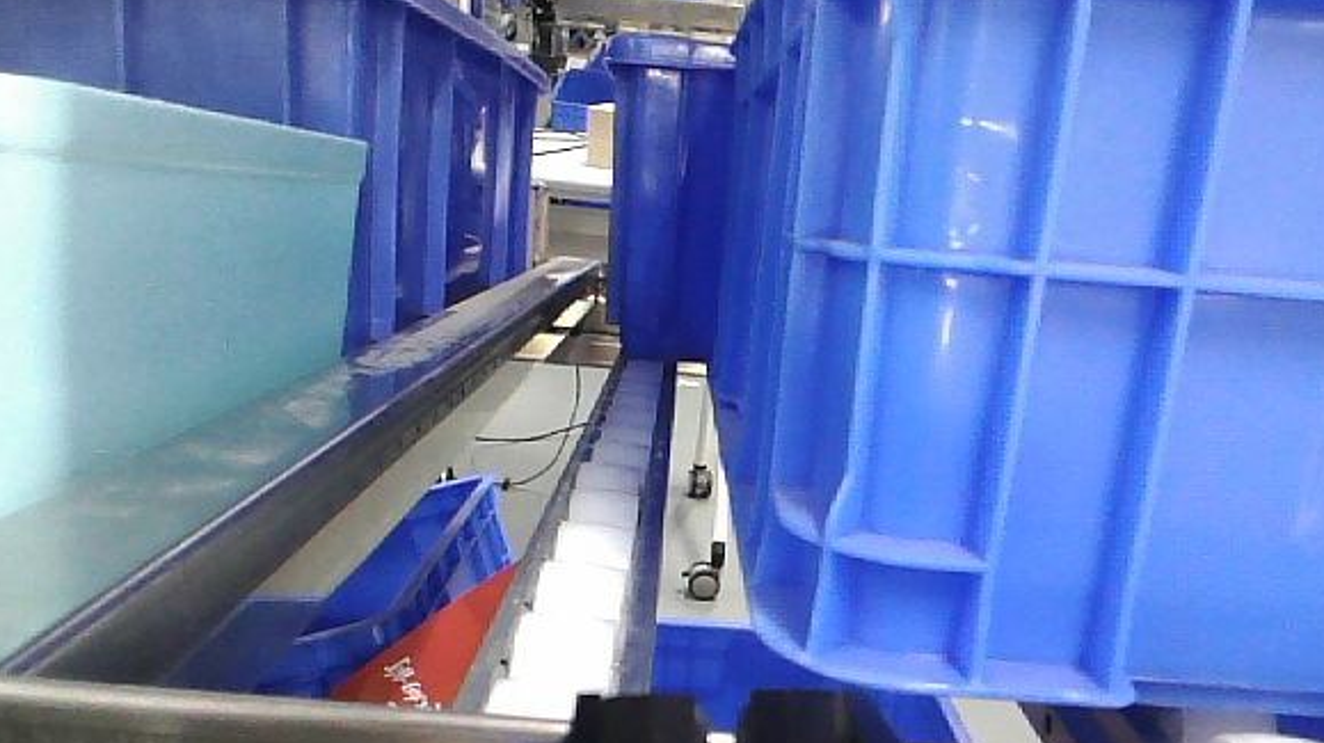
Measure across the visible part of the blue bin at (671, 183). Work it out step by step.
Real size: about 17.9 cm
Edges: (671, 37), (671, 360)
Apparent size = 360 - 37 = 323 px
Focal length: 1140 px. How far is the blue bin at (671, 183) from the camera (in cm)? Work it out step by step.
Distance = focal length * real size / apparent size = 1140 * 17.9 / 323 = 63.2 cm
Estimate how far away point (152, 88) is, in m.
0.468
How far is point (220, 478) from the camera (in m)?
0.298
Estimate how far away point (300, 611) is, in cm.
33.9
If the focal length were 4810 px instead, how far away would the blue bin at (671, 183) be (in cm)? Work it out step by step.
Distance = focal length * real size / apparent size = 4810 * 17.9 / 323 = 266.6 cm
